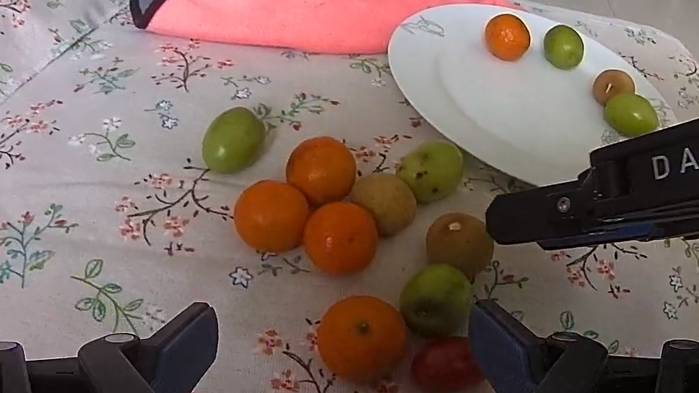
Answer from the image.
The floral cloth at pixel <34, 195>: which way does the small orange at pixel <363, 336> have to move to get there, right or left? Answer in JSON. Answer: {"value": "left"}
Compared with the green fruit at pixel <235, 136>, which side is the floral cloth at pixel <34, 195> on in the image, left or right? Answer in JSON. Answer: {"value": "left"}
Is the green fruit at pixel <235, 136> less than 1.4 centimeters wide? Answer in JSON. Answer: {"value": false}
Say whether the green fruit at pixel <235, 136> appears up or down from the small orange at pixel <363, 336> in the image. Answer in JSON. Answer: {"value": "up"}
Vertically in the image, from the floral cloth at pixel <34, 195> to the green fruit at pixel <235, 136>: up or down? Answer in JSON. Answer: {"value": "up"}
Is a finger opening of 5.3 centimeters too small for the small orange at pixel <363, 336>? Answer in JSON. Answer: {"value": false}
